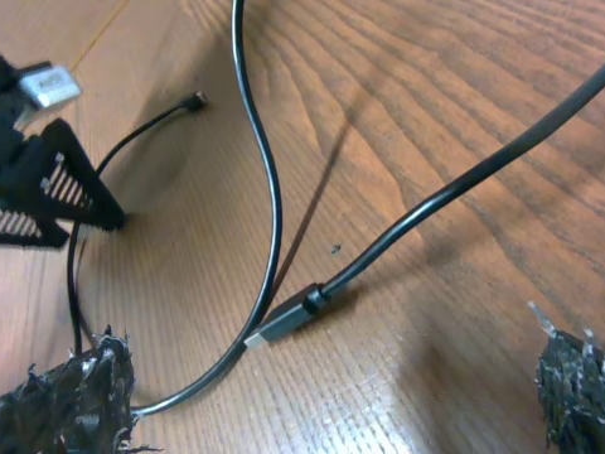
- Please report the left/right offset of the black plug near [294, 313] from the gripper. (in mm) No need to be exact. Spell it out.
- thirteen millimetres to the left
